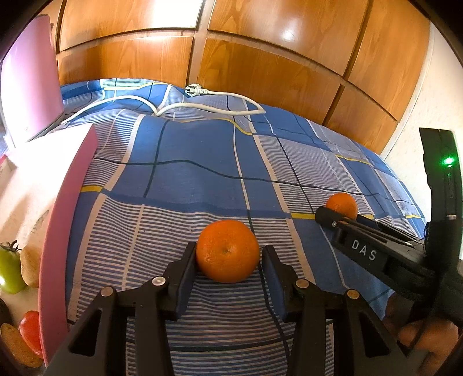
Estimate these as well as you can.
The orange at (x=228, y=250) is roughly 3.8 centimeters across.
